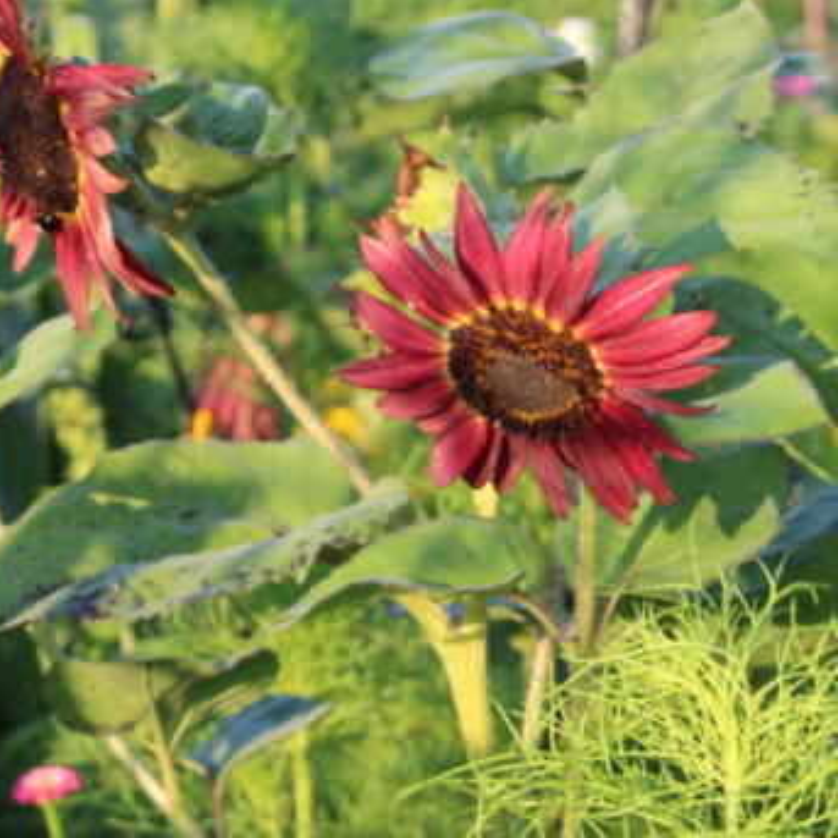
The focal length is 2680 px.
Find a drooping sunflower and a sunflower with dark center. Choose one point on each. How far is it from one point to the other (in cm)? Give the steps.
Drooping sunflower: at (531, 357), depth: about 79.5 cm
Sunflower with dark center: at (30, 130), depth: about 84.6 cm
Gap in the image plane: about 16.8 cm
Depth gap = 84.6 - 79.5 = 5.1 cm
Straight-line distance = sqrt(gap in the image plane^2 + depth gap^2) = sqrt(16.8^2 + 5.1^2) = 17.6 cm
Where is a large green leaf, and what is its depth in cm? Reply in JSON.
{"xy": [157, 538], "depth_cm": 87.3}
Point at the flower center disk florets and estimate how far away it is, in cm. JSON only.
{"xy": [32, 142], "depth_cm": 84.7}
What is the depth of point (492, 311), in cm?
79.6
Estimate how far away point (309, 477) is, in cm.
90.0
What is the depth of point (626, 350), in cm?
78.2
